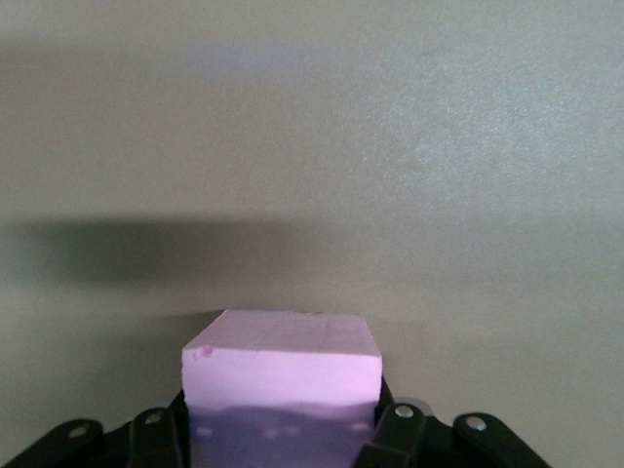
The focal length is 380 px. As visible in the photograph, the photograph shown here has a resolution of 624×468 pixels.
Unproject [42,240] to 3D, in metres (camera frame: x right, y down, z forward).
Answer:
(-0.123, 0.002, 0.169)

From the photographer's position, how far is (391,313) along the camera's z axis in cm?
17.1

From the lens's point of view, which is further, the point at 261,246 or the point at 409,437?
the point at 261,246

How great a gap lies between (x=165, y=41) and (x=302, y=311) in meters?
0.130

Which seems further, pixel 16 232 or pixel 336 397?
pixel 16 232

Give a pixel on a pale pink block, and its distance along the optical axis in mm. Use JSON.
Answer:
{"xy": [284, 385], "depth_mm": 114}

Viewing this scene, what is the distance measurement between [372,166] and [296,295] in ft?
0.218

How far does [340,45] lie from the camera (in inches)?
6.16

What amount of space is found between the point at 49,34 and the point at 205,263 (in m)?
0.116

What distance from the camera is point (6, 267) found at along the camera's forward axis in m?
0.171

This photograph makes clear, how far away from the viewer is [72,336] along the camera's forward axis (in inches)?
6.90

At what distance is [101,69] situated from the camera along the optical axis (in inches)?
6.26

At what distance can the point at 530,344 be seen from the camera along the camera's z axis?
0.172 metres

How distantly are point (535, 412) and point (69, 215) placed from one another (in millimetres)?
234

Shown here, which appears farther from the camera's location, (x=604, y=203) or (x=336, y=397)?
(x=604, y=203)

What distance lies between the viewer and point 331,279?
0.170 m

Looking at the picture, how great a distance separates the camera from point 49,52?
0.159 meters

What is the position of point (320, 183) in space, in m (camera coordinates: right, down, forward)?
(0.003, -0.022, 0.164)
